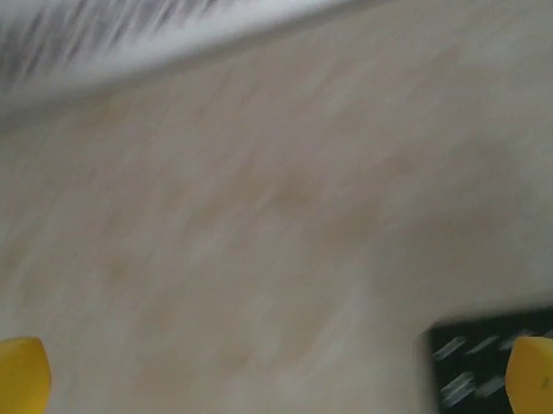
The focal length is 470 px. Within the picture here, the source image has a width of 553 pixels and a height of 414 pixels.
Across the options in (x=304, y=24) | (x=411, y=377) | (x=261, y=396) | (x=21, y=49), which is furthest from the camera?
(x=21, y=49)

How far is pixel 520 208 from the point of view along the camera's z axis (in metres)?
0.304

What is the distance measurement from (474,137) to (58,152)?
42.6cm

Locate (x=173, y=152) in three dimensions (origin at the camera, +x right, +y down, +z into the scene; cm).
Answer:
(-9.9, -5.3, 45.0)

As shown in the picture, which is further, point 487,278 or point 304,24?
point 304,24

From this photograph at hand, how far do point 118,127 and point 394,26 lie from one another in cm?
30.7

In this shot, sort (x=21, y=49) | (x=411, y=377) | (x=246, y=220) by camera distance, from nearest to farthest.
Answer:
(x=411, y=377), (x=246, y=220), (x=21, y=49)

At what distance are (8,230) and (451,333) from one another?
0.422m

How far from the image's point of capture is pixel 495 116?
0.350m

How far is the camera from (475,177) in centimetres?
32.7

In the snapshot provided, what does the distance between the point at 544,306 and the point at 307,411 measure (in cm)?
14.4

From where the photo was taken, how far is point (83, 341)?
0.361 m

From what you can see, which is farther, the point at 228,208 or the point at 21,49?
the point at 21,49

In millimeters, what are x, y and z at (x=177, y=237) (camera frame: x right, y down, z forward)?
(-82, 25, 387)

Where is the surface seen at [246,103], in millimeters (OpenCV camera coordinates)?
(-30, -101, 454)

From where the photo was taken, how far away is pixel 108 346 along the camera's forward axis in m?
0.350

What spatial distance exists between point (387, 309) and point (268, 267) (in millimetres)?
90

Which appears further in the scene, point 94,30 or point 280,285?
point 94,30

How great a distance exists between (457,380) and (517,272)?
8.0 cm

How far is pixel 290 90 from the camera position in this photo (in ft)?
1.454

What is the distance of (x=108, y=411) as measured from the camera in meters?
0.321

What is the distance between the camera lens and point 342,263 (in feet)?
1.064

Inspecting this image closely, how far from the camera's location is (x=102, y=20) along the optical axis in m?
0.516
